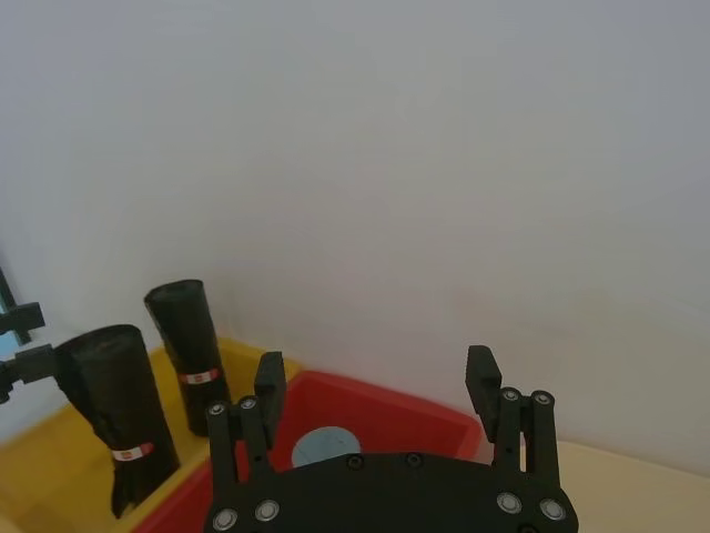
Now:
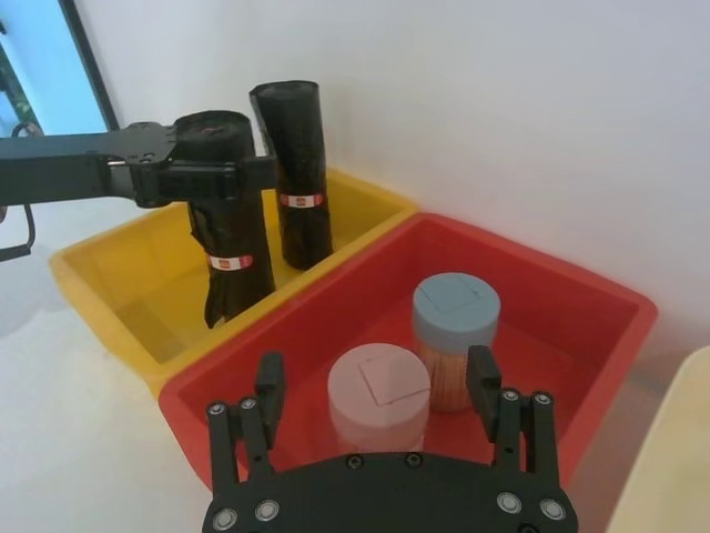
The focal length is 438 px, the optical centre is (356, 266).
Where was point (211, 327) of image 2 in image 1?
[119, 517]
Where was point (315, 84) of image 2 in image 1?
[200, 282]
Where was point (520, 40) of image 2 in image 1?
[347, 242]
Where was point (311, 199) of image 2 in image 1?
[207, 375]
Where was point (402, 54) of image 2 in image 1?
[268, 252]
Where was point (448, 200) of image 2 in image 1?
[324, 357]
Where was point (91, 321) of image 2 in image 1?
out of view
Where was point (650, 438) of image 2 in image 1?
out of view
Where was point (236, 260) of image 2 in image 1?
[138, 449]
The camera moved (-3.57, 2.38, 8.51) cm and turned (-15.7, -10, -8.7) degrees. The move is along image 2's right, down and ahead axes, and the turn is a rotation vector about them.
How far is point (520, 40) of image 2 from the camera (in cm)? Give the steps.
Same point in image 1: (347, 242)
Lens distortion: small
With the camera's turn undone = (347, 242) rotated by (15.7, 10, 8.7) degrees = (439, 121)
Shift in x = 439 − 520 = -81 px
Pixels from centre = 439 − 356 = 83 px
Depth = (focal length × move right − pixels from centre × move ahead) / shift = (438 × (-3.57) − 83 × 8.51) / (-81) = (-1563.66 − 706.33) / (-81) = -2269.99 / (-81) = 28.0 cm
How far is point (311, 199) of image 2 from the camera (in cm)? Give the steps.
Same point in image 1: (207, 375)
Lens distortion: small
With the camera's turn undone = (207, 375) rotated by (15.7, 10, 8.7) degrees = (286, 234)
Shift in y = 234 − 199 = 35 px
Pixels from centre = 234 − 266 = -32 px
Depth = (focal length × move down − pixels from centre × move ahead) / shift = (438 × 2.38 − (-32) × 8.51) / 35 = (1042.44 − (-272.32)) / 35 = 1314.76 / 35 = 37.6 cm
